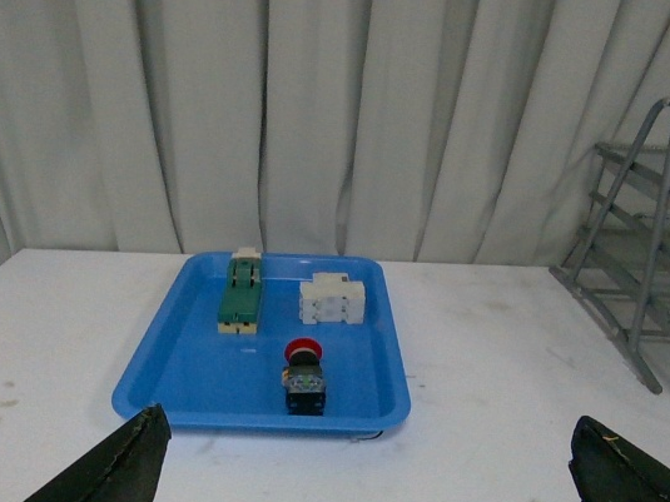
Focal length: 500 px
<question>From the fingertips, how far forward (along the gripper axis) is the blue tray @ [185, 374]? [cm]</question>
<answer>32.7</answer>
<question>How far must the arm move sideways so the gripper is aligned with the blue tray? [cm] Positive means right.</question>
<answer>-14.0</answer>
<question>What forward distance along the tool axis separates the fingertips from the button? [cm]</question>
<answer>29.1</answer>
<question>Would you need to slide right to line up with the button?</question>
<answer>No.</answer>
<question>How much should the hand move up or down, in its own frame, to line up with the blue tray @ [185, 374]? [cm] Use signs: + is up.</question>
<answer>-24.4</answer>
